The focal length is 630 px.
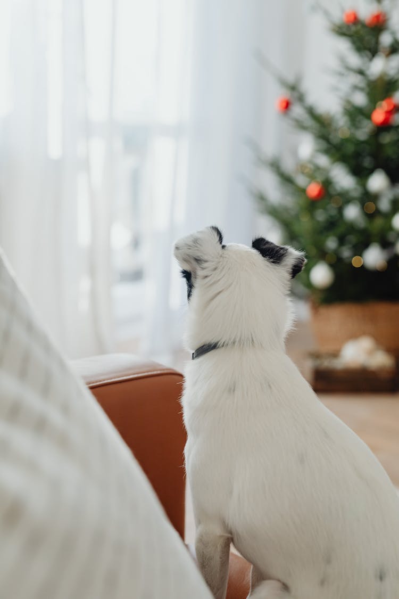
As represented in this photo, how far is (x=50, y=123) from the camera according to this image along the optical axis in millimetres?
2691

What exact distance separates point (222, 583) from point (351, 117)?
2.66 m

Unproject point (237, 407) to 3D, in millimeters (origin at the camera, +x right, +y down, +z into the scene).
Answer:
(54, 156, 917)

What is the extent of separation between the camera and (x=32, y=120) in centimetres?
258

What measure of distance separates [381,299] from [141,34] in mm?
1812

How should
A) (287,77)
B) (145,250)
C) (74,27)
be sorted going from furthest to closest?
(287,77) > (145,250) > (74,27)

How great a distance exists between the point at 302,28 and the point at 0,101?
2592 mm

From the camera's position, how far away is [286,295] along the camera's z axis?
1.08 metres

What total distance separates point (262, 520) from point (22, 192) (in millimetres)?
2119

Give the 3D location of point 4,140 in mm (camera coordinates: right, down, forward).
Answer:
(-790, -644, 2562)

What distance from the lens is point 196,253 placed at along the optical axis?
3.38 feet

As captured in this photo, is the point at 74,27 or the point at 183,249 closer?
the point at 183,249

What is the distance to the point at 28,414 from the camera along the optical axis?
19.7 inches

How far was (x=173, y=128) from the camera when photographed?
3387mm

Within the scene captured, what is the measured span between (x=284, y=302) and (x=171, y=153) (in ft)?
8.19

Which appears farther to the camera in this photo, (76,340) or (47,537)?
(76,340)

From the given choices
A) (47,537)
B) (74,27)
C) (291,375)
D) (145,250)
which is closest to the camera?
(47,537)

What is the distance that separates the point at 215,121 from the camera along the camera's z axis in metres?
3.63

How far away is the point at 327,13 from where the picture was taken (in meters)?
3.13

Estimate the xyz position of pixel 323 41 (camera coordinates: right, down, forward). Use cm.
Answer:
(85, -177, 433)

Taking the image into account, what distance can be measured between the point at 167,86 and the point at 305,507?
2.91 metres

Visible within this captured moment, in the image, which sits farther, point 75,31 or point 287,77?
point 287,77

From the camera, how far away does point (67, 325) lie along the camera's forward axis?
288 cm
